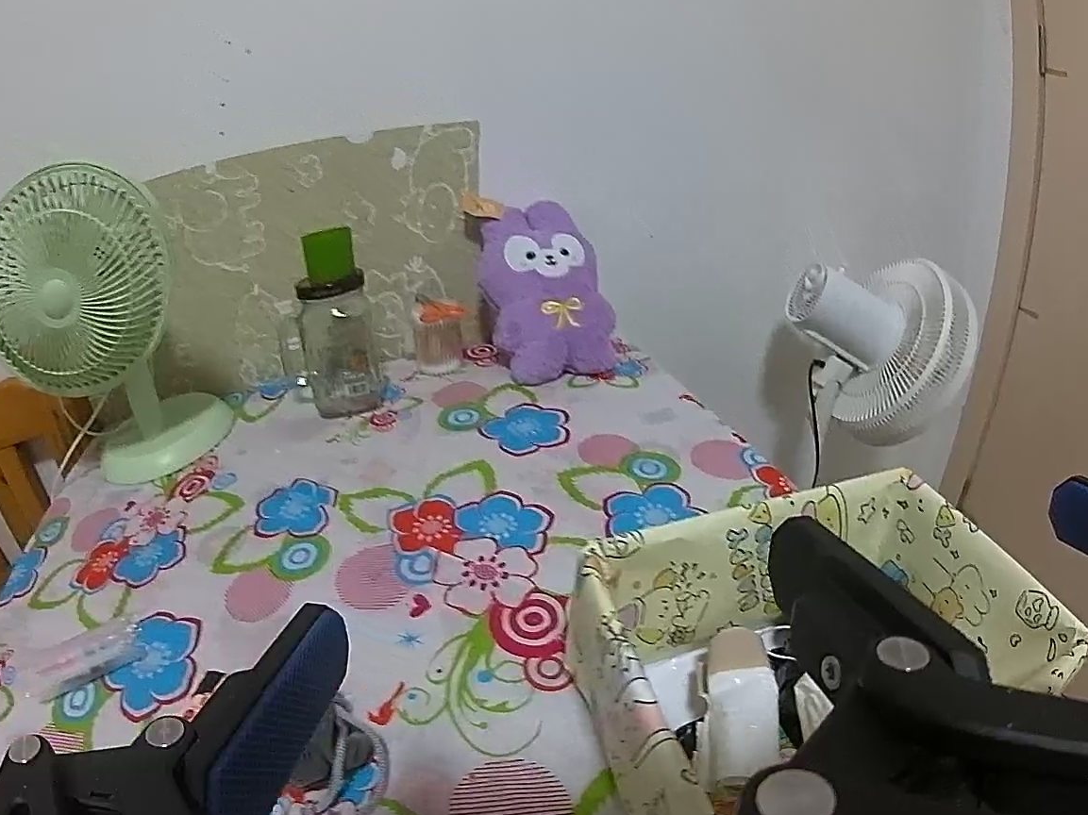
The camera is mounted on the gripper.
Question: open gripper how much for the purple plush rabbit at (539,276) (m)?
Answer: 0.12 metres

